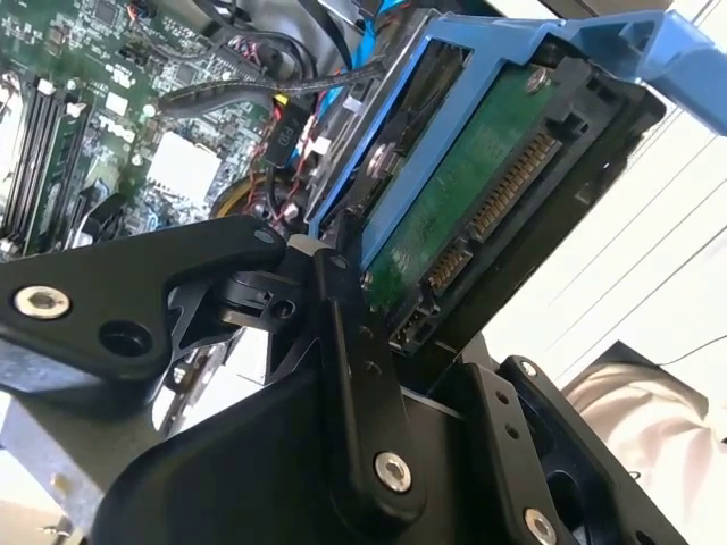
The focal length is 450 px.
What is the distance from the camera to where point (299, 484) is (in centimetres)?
6.5

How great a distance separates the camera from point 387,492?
6.2cm

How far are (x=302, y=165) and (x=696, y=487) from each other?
0.610 m

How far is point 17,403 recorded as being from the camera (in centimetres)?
6.2

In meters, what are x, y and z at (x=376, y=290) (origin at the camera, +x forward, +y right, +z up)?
(0.126, 0.004, -0.006)

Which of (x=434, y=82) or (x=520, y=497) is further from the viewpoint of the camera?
(x=434, y=82)

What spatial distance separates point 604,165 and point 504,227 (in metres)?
0.022

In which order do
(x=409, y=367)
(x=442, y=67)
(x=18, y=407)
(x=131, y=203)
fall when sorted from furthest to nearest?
(x=131, y=203), (x=442, y=67), (x=409, y=367), (x=18, y=407)

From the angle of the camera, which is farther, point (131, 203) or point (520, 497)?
point (131, 203)

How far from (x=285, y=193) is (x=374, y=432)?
25.4 cm

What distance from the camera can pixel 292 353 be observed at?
0.341ft

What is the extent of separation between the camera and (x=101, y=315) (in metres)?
0.068

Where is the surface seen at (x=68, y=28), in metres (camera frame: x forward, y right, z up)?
(0.303, -0.200, 0.165)

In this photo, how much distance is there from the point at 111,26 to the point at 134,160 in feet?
0.303

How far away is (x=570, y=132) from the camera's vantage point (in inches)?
3.39

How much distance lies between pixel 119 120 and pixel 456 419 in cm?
34.3

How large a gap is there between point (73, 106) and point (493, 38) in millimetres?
310

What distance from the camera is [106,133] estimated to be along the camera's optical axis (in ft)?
1.107

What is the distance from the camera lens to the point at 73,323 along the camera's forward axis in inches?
2.55

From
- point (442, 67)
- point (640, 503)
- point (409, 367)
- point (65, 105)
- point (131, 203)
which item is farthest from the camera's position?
point (131, 203)

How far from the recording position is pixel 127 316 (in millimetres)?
71

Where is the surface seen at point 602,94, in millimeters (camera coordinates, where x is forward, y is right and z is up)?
(82, 44, 32)
